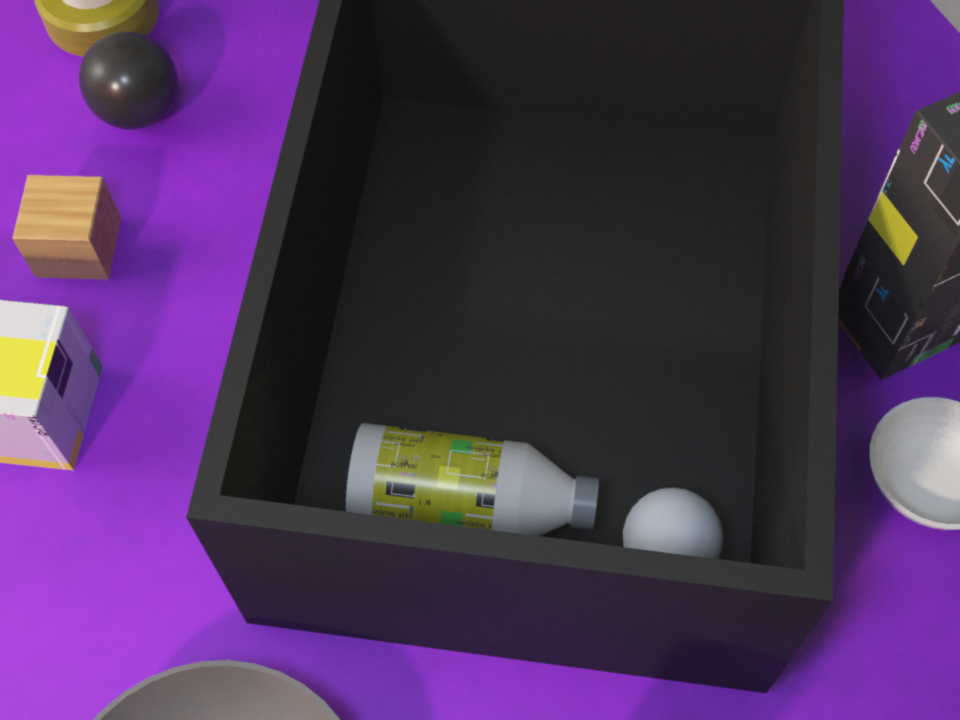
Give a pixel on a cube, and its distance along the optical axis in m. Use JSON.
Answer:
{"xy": [67, 227], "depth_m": 0.848}

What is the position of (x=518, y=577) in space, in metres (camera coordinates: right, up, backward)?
(0.018, -0.103, -0.636)

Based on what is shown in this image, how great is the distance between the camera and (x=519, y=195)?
0.911 m

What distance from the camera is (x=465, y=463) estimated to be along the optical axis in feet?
2.472

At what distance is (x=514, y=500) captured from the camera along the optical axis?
0.747 m

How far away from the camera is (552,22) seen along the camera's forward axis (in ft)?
2.819

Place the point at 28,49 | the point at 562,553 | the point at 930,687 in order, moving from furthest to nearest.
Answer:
the point at 28,49
the point at 930,687
the point at 562,553

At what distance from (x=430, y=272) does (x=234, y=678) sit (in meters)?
0.298

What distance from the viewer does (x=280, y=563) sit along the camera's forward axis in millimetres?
669

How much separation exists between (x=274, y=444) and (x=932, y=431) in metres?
0.399

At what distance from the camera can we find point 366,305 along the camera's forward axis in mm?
872

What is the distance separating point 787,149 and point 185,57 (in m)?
0.439

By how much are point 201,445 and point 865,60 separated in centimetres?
54.2

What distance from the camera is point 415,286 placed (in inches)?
34.59

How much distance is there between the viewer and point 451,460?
0.755 metres

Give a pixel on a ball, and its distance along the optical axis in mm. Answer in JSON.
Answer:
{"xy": [674, 524], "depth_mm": 739}

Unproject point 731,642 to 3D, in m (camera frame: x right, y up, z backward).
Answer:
(0.128, -0.143, -0.680)

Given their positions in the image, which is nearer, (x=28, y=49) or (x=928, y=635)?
(x=928, y=635)

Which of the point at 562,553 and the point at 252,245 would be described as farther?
the point at 252,245
